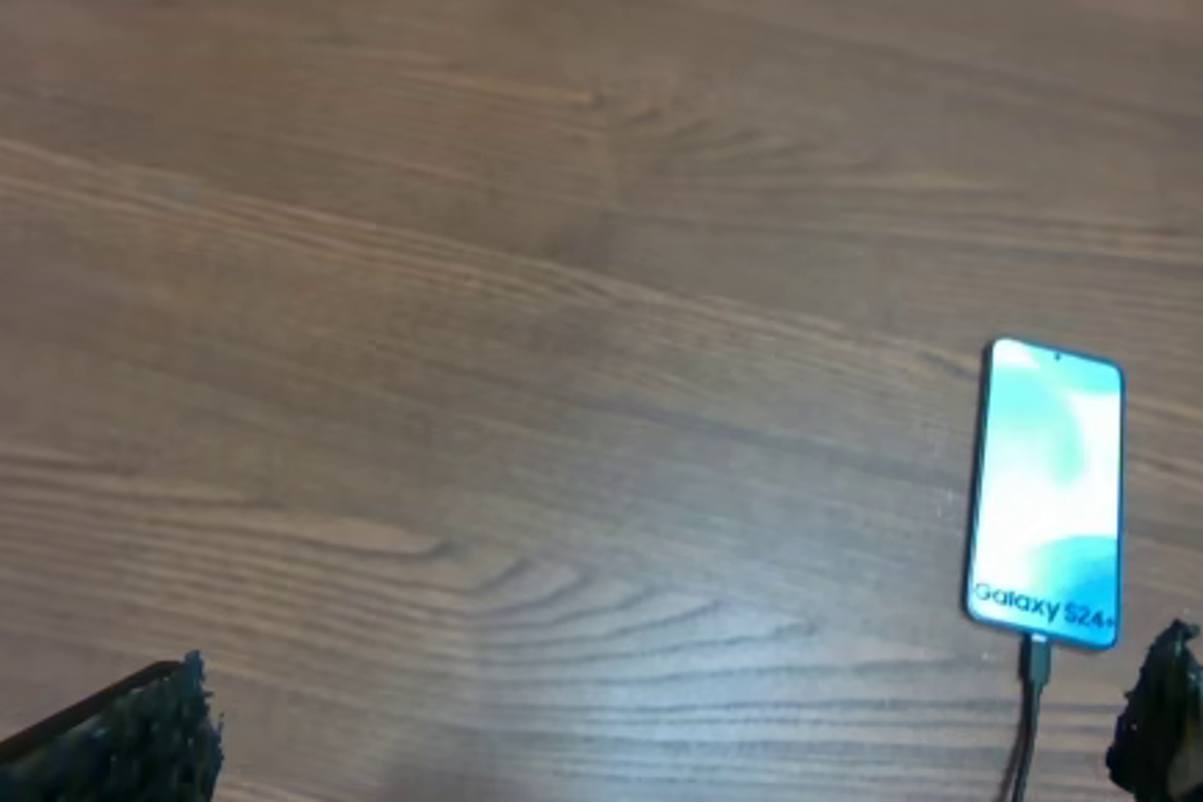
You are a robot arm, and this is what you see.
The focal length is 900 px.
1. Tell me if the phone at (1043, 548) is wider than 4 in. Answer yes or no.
no
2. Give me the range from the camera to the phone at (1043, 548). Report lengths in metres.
0.448 m
